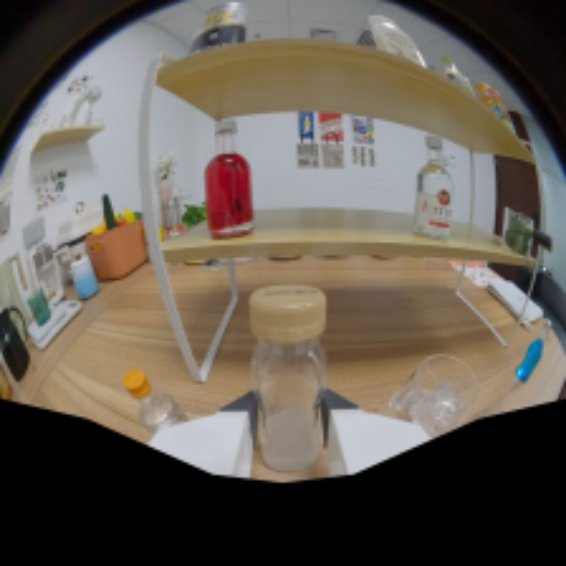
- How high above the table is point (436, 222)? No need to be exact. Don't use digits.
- Eighteen centimetres.
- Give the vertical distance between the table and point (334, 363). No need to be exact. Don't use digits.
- Zero centimetres.
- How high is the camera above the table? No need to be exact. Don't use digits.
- Twenty centimetres.
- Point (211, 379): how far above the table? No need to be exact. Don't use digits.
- Zero centimetres.
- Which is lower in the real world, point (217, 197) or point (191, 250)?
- Point (191, 250).
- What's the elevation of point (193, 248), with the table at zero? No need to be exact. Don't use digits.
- Sixteen centimetres.
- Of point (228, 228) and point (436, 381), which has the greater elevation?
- Point (228, 228).
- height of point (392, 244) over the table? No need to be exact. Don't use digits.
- Sixteen centimetres.
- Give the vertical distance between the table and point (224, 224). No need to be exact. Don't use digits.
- Seventeen centimetres.
